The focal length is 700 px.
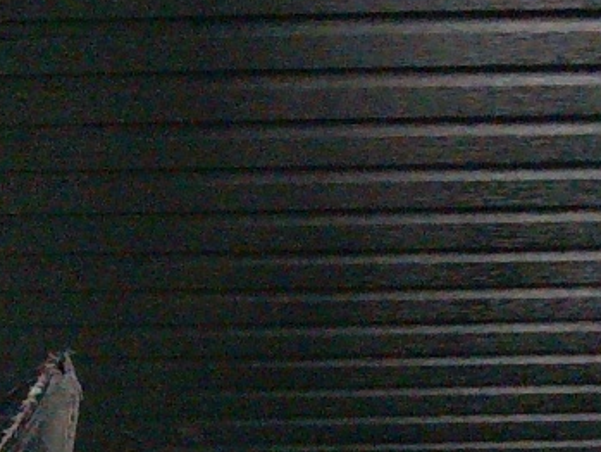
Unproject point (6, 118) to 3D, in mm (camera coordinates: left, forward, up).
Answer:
(126, 292, 46)

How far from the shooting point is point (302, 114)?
11.53 inches

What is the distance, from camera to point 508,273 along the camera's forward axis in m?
0.34

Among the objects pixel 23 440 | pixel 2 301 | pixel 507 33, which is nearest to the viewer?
pixel 23 440

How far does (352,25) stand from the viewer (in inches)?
10.83

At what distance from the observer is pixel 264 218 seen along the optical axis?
322mm

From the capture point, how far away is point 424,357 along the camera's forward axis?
370mm

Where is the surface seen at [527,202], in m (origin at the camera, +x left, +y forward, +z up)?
(-0.105, 0.320, 0.011)

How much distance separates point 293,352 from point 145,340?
77 millimetres

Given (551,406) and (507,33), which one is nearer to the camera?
(507,33)

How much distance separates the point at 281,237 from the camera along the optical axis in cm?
32.7

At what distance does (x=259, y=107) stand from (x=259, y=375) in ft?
0.51

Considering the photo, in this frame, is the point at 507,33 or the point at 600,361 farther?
the point at 600,361

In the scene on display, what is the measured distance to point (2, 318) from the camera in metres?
0.34

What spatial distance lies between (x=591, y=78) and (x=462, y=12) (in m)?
0.06

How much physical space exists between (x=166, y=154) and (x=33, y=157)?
59mm

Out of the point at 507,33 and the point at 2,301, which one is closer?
the point at 507,33

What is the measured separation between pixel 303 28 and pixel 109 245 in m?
0.14

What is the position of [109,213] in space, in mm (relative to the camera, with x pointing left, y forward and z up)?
(88, 317, 6)

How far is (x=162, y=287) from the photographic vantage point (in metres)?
0.34

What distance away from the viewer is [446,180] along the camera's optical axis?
314mm

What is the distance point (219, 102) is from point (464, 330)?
0.570 feet

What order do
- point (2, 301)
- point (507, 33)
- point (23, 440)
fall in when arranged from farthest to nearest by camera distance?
point (2, 301)
point (507, 33)
point (23, 440)
